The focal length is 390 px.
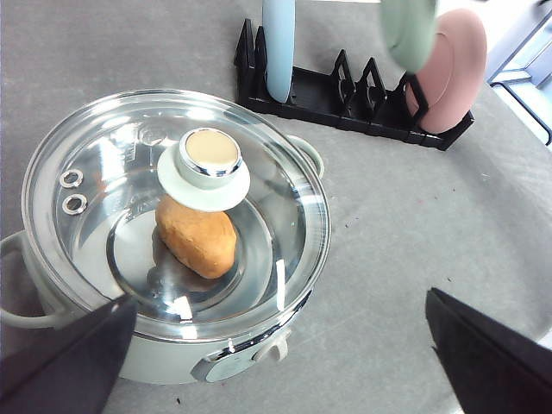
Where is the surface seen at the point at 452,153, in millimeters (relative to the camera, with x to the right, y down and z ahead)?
(317, -102, 754)

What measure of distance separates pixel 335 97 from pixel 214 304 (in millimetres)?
456

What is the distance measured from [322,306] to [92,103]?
0.323 metres

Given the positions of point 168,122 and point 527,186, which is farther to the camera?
point 527,186

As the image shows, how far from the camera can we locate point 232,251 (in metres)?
0.371

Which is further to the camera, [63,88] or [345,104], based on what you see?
[345,104]

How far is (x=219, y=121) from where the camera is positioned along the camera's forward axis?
40.2 centimetres

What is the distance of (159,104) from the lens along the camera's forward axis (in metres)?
0.378

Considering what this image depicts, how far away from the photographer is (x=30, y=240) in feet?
0.855

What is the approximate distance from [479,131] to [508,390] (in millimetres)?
864

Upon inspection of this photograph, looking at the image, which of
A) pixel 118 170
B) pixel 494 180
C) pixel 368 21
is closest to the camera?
pixel 118 170

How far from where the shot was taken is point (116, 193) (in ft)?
1.293

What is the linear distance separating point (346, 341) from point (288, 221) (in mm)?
162

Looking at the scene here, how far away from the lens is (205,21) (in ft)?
2.364

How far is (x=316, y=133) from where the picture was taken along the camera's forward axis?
2.126 feet

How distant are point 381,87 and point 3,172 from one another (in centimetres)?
56.5

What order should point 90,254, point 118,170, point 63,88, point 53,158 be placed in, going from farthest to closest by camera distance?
point 63,88, point 118,170, point 90,254, point 53,158

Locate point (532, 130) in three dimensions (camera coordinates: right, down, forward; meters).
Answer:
(0.581, -0.179, 0.932)

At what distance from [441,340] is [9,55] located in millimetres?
634

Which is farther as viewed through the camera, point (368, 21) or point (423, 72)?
point (368, 21)

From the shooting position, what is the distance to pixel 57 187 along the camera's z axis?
0.995 feet

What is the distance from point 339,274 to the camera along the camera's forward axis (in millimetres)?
504

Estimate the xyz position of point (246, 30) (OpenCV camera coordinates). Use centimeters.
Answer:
(-6.4, -27.5, 61.5)
